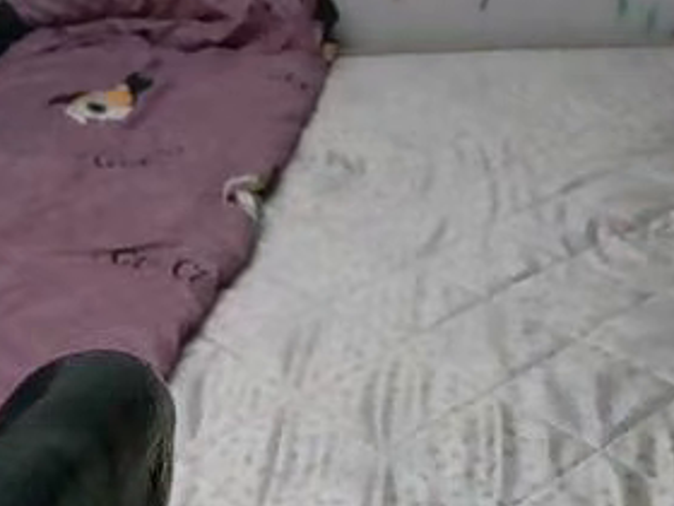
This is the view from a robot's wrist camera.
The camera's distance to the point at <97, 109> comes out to 116.4 cm.
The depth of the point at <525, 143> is 105.6 cm.
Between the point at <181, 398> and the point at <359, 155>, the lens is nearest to the point at <181, 398>.
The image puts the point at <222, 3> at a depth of 129.5 cm.
